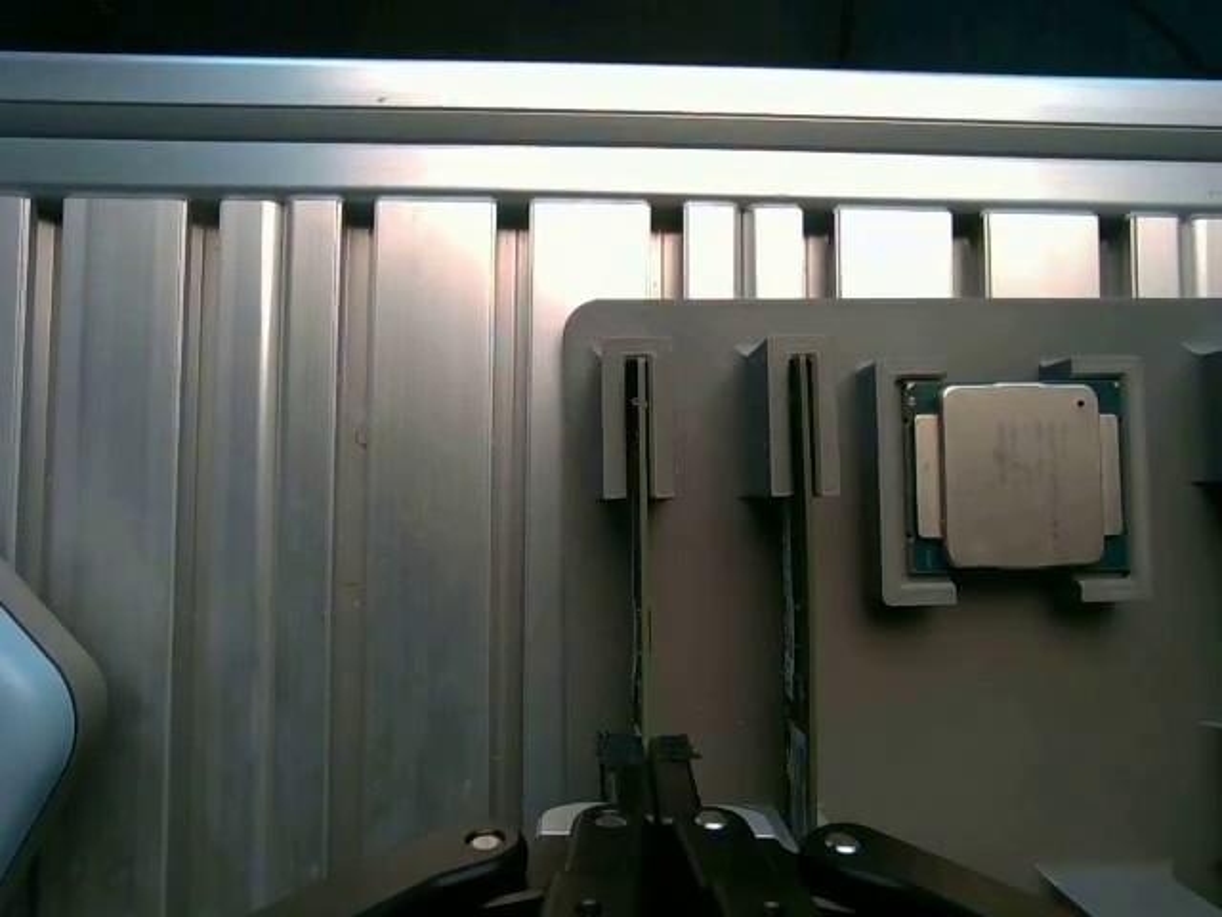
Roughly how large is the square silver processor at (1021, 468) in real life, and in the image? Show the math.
True size ≈ 4.2 cm
Opposite edges: (1020, 384), (1024, 567)
Apparent size = √((1024 − 1020)² + (567 − 384)²) = 183 px
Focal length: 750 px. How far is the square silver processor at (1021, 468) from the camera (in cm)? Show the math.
Depth = focal length × true size / apparent size = 750 × 4.2 / 183 = 17.2 cm
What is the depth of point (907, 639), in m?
0.183
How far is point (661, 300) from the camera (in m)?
0.188
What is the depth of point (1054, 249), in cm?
19.7
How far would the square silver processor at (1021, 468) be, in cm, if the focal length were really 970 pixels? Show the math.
Depth = focal length × true size / apparent size = 970 × 4.2 / 183 = 22.3 cm
